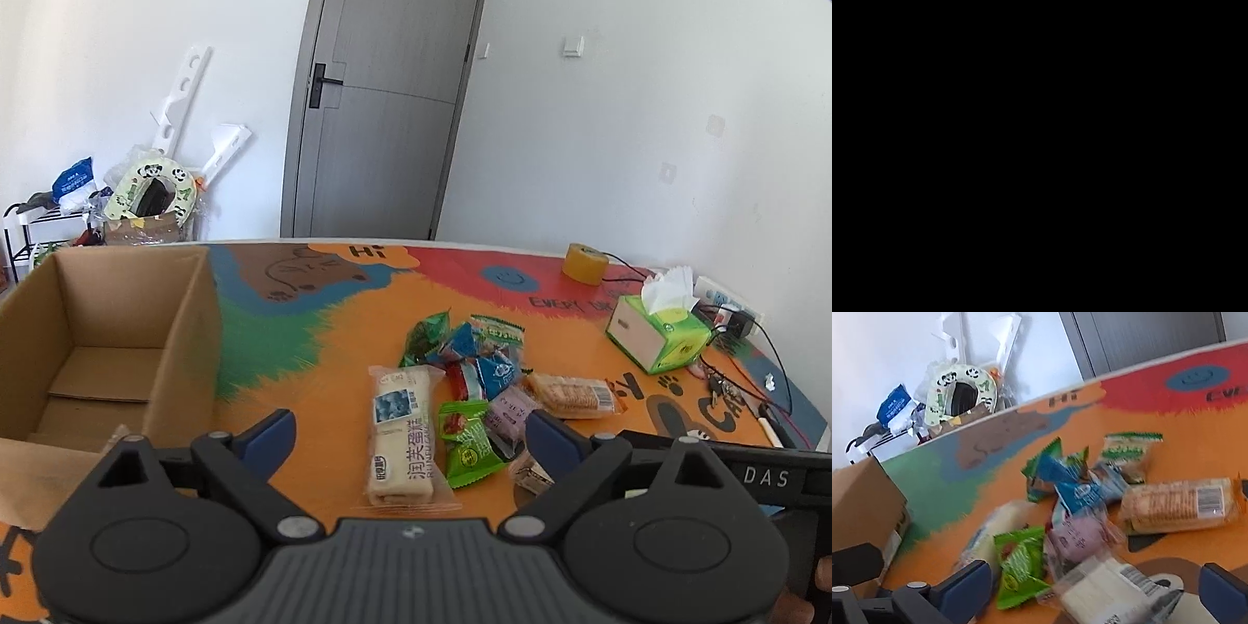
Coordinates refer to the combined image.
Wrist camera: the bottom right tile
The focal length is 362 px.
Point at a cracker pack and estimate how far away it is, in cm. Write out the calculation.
Pixel: (1183, 504)
Endpoints: (1119, 512), (1244, 500)
Size in pixels = √((1244 − 1119)² + (512 − 500)²) = 126 px
True size ≈ 9.7 cm
Distance from the camera = focal length × true size ÷ size in pixels = 362 × 9.7 ÷ 126 = 27.9 cm
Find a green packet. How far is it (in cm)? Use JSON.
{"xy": [1020, 567], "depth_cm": 25.8}
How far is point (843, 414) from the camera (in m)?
2.08
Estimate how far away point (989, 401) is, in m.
1.78
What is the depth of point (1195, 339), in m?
1.93
